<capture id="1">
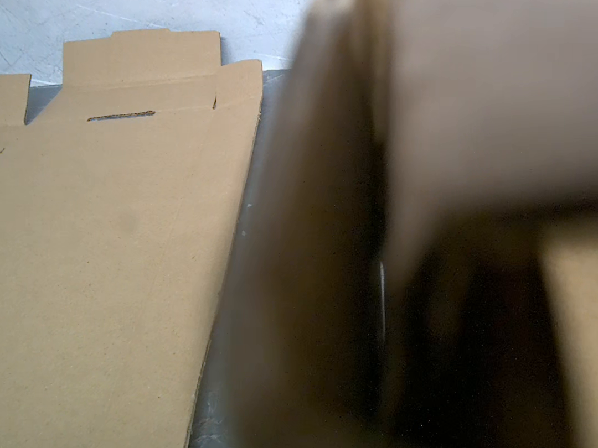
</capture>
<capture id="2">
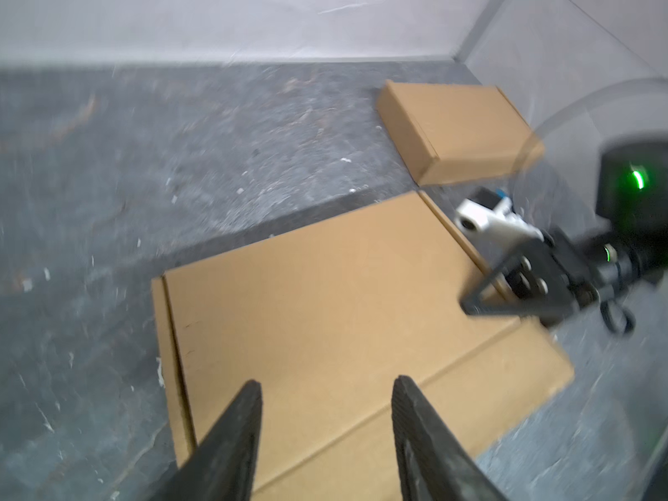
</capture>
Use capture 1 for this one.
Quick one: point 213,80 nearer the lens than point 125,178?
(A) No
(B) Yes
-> (A)
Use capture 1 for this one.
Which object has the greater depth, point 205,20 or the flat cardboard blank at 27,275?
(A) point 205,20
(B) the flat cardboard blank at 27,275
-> (A)
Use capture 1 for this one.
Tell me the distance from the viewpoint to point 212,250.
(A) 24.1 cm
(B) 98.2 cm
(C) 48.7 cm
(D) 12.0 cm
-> (A)
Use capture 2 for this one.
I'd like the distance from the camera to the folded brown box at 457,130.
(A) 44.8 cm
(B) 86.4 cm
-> (A)
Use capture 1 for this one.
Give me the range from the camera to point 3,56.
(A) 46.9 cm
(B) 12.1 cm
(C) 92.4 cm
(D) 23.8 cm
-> (A)
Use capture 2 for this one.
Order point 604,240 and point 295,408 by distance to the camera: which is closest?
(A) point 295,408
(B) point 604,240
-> (A)
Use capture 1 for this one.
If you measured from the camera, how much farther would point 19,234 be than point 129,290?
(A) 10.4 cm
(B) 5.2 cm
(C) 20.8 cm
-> (B)
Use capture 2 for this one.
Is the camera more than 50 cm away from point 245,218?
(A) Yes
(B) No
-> (B)
